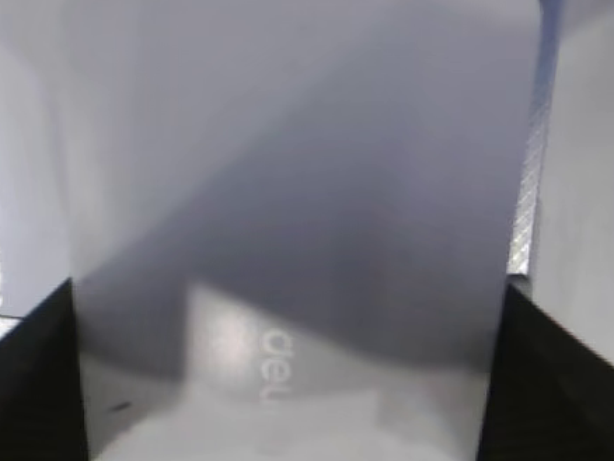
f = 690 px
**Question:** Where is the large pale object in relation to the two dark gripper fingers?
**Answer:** The large pale object is between the two dark gripper fingers.

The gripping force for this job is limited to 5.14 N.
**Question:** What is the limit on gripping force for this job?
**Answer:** 5.14 N

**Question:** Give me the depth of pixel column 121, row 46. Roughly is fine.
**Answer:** Approximately 84 millimeters.

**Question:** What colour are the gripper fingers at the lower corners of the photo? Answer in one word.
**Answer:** Black

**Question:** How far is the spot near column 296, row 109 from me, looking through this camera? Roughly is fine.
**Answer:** The spot near column 296, row 109 sits about 87 millimeters away.

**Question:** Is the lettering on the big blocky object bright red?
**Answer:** No, the lettering is pale or whitish.

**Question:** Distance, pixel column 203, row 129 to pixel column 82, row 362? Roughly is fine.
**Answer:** roughly 41 millimeters

